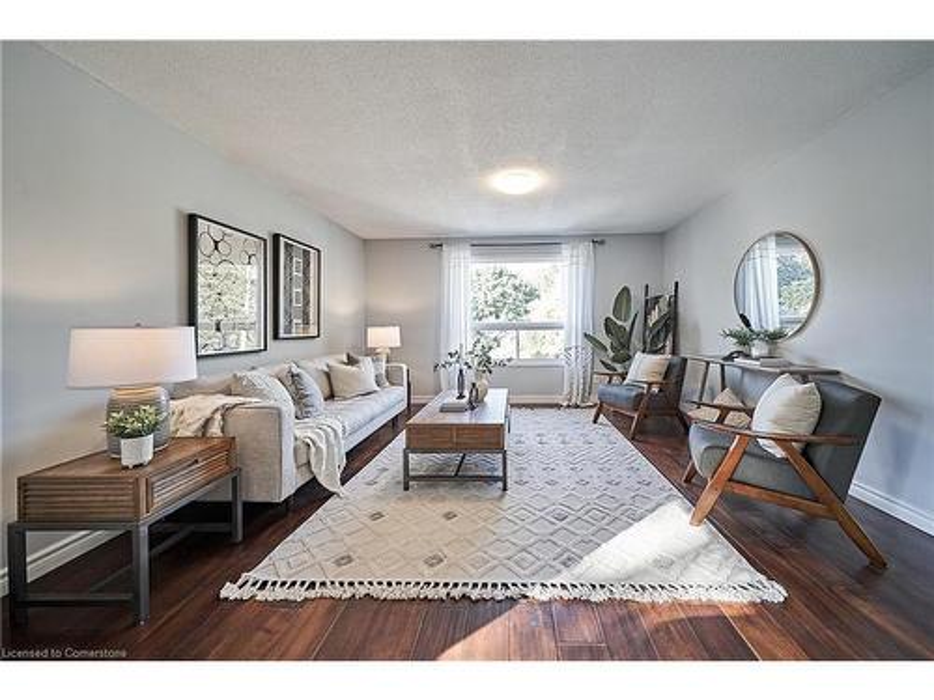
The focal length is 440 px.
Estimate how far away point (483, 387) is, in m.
3.648
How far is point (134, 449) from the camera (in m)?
1.759
